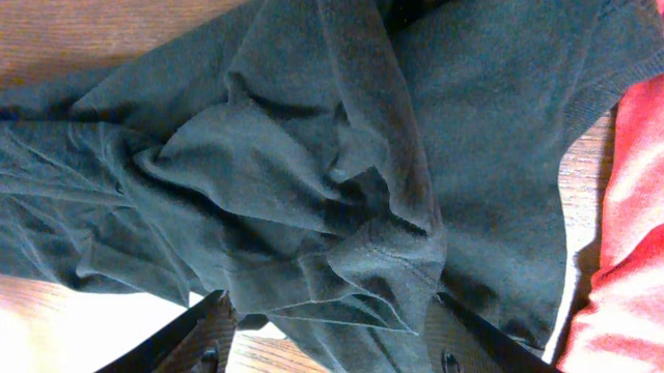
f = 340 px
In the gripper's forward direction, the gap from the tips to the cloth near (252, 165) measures 0.090 m.
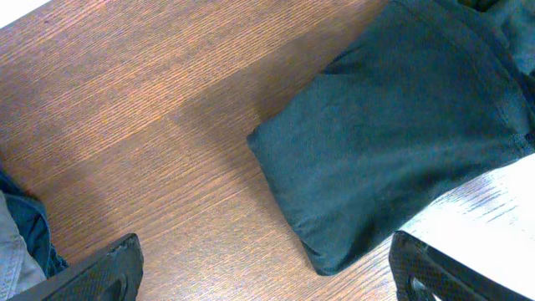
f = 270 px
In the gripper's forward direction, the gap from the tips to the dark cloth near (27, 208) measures 0.129 m.
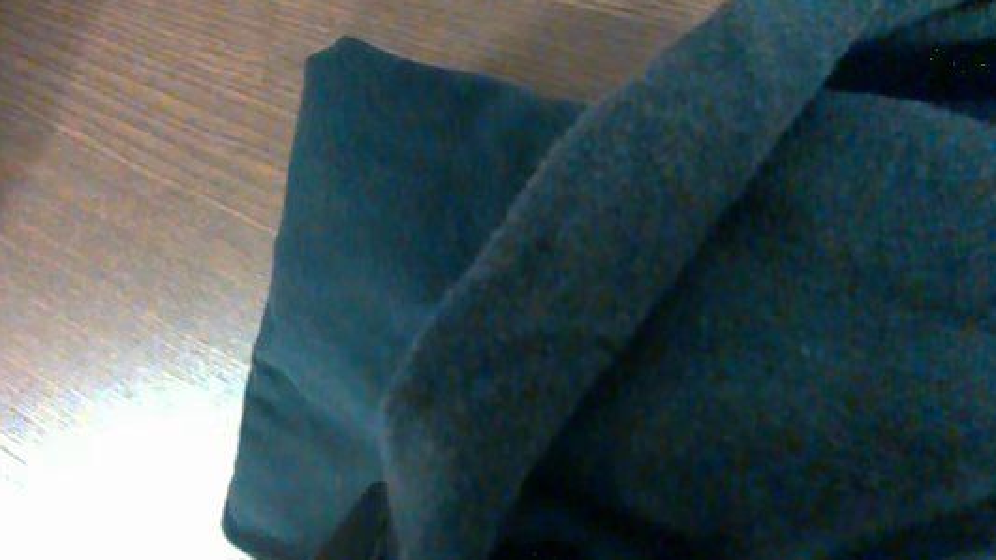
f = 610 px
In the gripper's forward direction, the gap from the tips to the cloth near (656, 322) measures 0.054 m.
